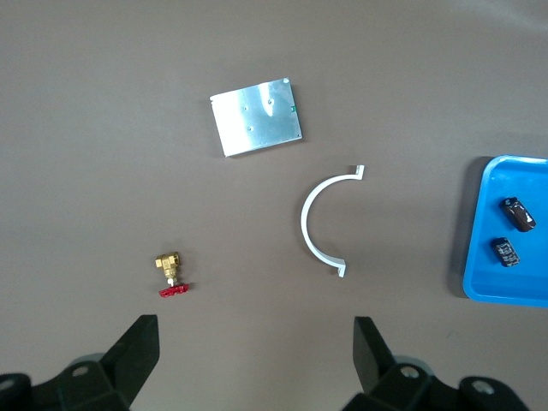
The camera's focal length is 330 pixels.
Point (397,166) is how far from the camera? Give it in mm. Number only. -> 588
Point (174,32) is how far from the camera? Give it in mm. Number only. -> 552
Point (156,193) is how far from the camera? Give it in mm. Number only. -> 589
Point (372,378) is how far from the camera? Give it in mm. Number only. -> 120
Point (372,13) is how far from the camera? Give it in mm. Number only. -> 552
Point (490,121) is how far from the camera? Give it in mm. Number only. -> 579
